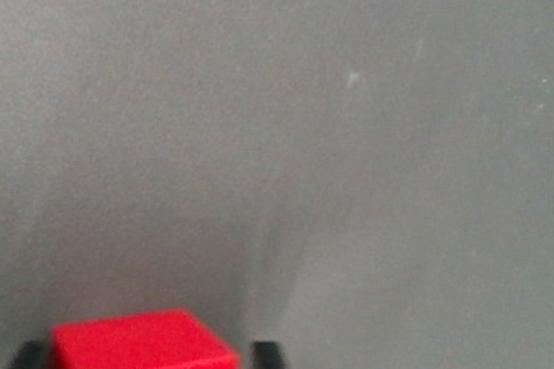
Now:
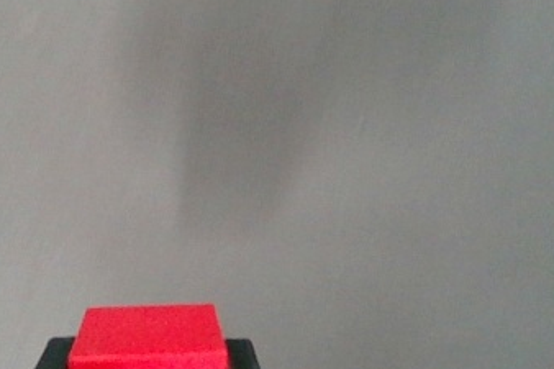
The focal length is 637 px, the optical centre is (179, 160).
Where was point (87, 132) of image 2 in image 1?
out of view
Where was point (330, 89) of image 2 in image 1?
out of view
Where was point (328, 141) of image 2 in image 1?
out of view
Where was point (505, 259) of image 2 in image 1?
out of view
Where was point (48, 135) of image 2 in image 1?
out of view
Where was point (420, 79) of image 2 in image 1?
out of view
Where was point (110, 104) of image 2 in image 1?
out of view
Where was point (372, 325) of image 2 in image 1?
out of view
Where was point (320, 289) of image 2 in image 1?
out of view
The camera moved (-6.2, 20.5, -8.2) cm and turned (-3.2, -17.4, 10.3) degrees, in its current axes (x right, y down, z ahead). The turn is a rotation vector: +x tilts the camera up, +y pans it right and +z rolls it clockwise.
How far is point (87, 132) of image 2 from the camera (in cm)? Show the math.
Same point in image 1: out of view, so can't triangulate
Depth: about 24.3 cm
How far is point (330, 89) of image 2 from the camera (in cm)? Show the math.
Same point in image 1: out of view, so can't triangulate
Depth: about 24.8 cm
